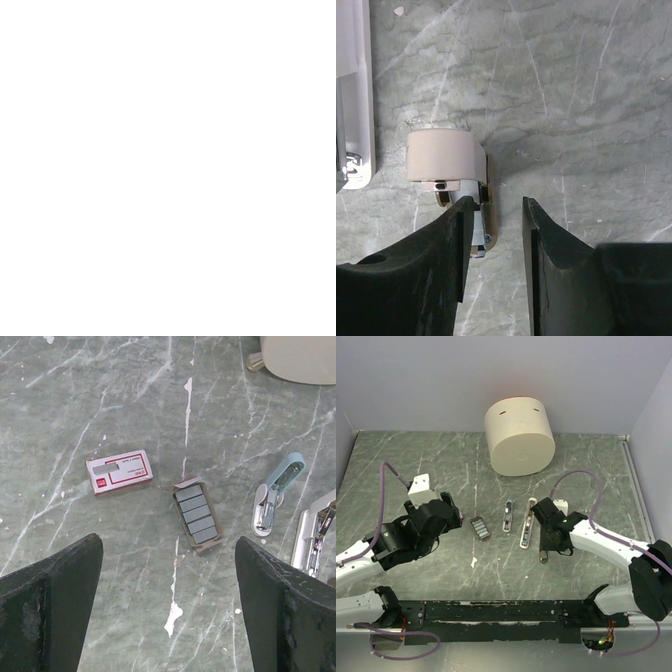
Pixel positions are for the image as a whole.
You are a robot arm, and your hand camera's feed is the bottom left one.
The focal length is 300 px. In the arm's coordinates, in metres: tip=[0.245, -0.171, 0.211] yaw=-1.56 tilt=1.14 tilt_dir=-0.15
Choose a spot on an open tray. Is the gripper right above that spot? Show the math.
Open tray: pixel (197, 516)
Where the gripper would land: (114, 558)
Error right in the picture ≈ 0.095 m
Error up in the picture ≈ 0.053 m
Picture right, in the arm's axes = (cos(yaw), sin(yaw)) = (cos(-1.56), sin(-1.56)) = (0.011, -1.000)
Picture up, in the arm's axes = (-sin(yaw), cos(yaw)) = (1.000, 0.011)
Move = error right × picture right + error up × picture up = 0.095 × (0.011, -1.000) + 0.053 × (1.000, 0.011) = (0.054, -0.094) m
New position = tip + move = (0.245, -0.171) + (0.054, -0.094) = (0.299, -0.265) m
Length of the move = √(0.054² + (-0.094)²) = 0.108 m
Lined up (within 0.02 m)? 0.108 ≥ 0.02, so no
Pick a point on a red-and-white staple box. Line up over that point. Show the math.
Red-and-white staple box: pixel (119, 472)
Where the gripper would land: (114, 558)
Error right in the picture ≈ -0.002 m
Error up in the picture ≈ 0.095 m
Picture right, in the arm's axes = (cos(yaw), sin(yaw)) = (cos(-1.56), sin(-1.56)) = (0.011, -1.000)
Picture up, in the arm's axes = (-sin(yaw), cos(yaw)) = (1.000, 0.011)
Move = error right × picture right + error up × picture up = -0.002 × (0.011, -1.000) + 0.095 × (1.000, 0.011) = (0.095, 0.003) m
New position = tip + move = (0.245, -0.171) + (0.095, 0.003) = (0.340, -0.168) m
Length of the move = √(0.095² + 0.003²) = 0.095 m
Lined up already (within 0.02 m)? 0.095 ≥ 0.02, so no
